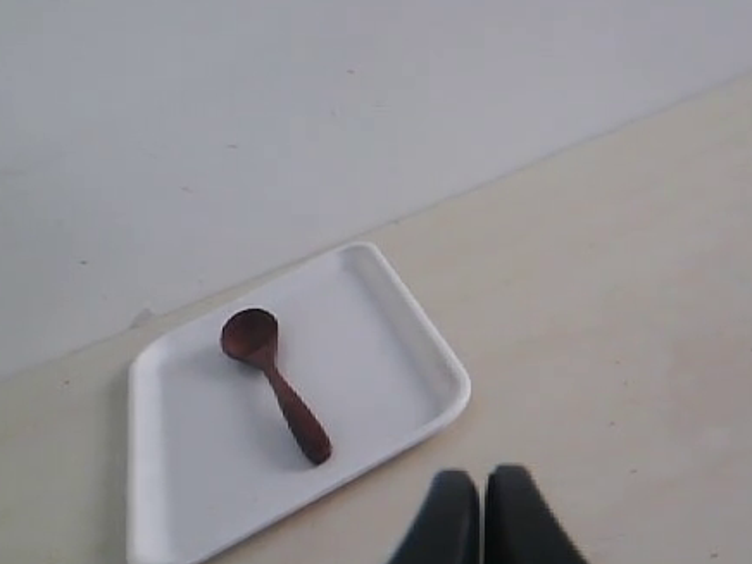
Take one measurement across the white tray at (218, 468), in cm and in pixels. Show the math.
Real size ≈ 19.6 cm
Edge pixels: (129, 477), (425, 318)
Size in pixels = √((425 − 129)² + (477 − 318)²) = 336 px
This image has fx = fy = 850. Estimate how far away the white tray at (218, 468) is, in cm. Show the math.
Depth = focal length × real size / size in pixels = 850 × 19.6 / 336 = 49.6 cm
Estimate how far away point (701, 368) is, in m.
0.422
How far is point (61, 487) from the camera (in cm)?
52.8
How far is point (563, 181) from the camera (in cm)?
64.7
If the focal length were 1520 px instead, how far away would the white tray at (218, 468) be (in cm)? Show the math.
Depth = focal length × real size / size in pixels = 1520 × 19.6 / 336 = 88.7 cm
